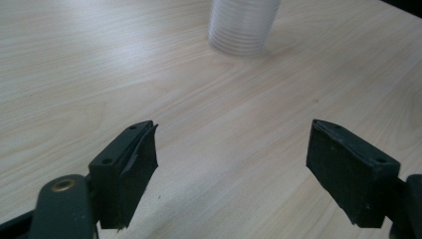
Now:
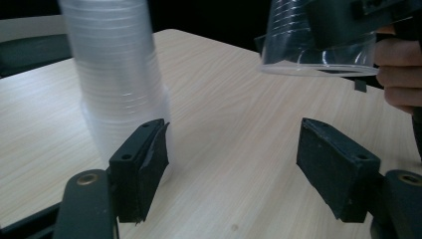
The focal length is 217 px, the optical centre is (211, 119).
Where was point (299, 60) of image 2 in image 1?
moved
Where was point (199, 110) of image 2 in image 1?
[285, 16]
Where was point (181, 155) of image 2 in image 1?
[269, 44]
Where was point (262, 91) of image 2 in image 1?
[349, 17]
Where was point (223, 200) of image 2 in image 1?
[306, 82]
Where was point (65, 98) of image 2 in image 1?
out of view
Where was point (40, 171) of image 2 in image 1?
[150, 24]
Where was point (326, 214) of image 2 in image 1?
[401, 117]
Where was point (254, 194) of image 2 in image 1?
[334, 86]
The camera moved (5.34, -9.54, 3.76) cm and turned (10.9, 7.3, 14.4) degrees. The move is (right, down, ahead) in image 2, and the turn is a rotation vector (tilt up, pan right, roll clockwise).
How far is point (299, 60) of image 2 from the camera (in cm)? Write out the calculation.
Same point in image 1: it moved, so can't triangulate
Depth ≈ 11.8 cm
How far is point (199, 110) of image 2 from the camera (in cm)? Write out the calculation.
Same point in image 1: (285, 16)
Lens distortion: small
Without the rotation = (285, 16) rotated by (-10.9, -7.3, -14.4) degrees = (231, 54)
Disparity in y = 54 − 110 = -56 px
Pixels from centre = 54 − 119 = -65 px
Depth = (focal length × move down − pixels from centre × move ahead) ÷ disparity = (217 × (-9.54) − (-65) × 3.76) ÷ (-56) = (-2070.18 − (-244.4)) ÷ (-56) = -1825.78 ÷ (-56) = 32.6 cm
